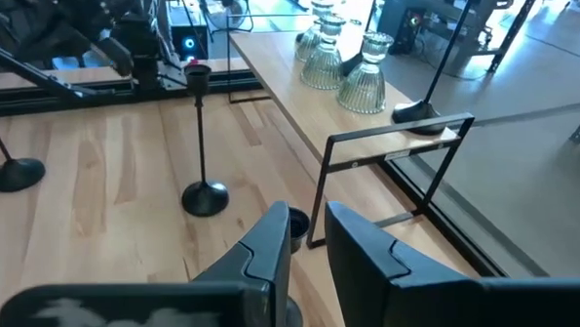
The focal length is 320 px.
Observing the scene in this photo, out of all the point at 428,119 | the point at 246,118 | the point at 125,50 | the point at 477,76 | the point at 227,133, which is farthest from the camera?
the point at 477,76

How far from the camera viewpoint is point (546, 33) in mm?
4200

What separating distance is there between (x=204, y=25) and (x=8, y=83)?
163.1cm

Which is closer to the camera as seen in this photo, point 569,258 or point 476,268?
point 476,268

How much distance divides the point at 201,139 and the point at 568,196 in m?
2.375

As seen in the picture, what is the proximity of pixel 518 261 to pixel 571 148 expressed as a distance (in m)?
1.409

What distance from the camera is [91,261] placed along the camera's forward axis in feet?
1.235

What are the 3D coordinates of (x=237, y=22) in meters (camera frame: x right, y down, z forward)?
(-0.505, -1.347, 3.027)

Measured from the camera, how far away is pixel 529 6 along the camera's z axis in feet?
9.899

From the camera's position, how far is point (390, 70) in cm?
308.2

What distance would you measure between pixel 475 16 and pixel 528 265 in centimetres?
236.4

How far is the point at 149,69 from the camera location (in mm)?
635

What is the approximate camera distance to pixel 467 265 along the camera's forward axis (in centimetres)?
43.5

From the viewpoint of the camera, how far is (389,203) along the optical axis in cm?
51.1

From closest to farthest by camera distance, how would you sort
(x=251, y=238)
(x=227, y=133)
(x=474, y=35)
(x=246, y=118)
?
1. (x=251, y=238)
2. (x=227, y=133)
3. (x=246, y=118)
4. (x=474, y=35)

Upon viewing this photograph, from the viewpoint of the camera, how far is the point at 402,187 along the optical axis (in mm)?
538

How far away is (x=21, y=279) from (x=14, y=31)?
62.67 inches

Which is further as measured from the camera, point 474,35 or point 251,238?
point 474,35

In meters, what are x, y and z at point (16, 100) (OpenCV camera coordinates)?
(-0.518, -0.120, 0.582)

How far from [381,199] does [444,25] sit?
3.409 meters

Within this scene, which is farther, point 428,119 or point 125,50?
point 125,50

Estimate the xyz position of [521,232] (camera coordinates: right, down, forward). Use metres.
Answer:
(1.211, 0.363, 1.672)

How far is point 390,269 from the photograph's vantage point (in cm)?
6.3
